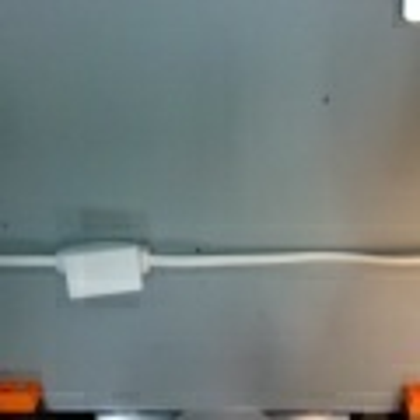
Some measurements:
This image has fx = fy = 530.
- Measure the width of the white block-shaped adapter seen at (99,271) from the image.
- It's about 3.3 centimetres across.
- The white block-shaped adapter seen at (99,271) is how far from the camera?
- Maybe 32.5 centimetres.
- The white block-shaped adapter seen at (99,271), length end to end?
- It measures roughly 5.6 centimetres.
